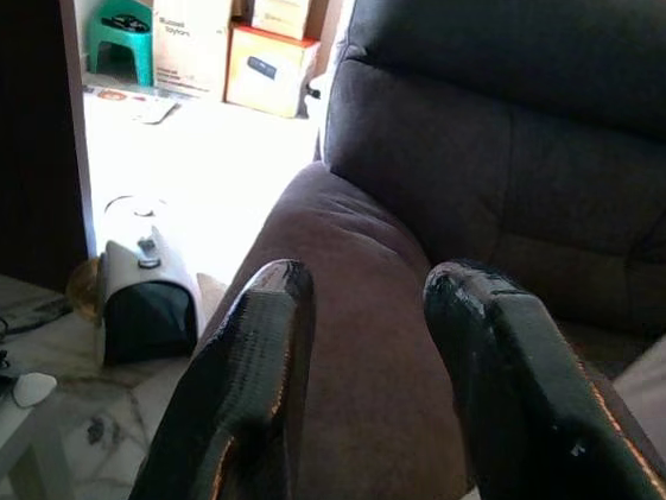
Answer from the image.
Of the two, pixel [502, 286] and pixel [160, 247], which one is farther back?

Pixel [160, 247]

What is the depth value of pixel [623, 310]? No need to be exact.

About 799 mm

Tell me the distance from the camera to pixel [430, 323]. No need to be exact.

About 104 mm

Looking at this photo, what's the depth of pixel [562, 152]? No need to be exact.

About 719 mm

How far off is pixel [20, 119] from whoever took this picture? No need to be exact.

About 947 mm

How far is pixel [362, 207] from where the picture was taken? No need to be exact.

About 693 mm

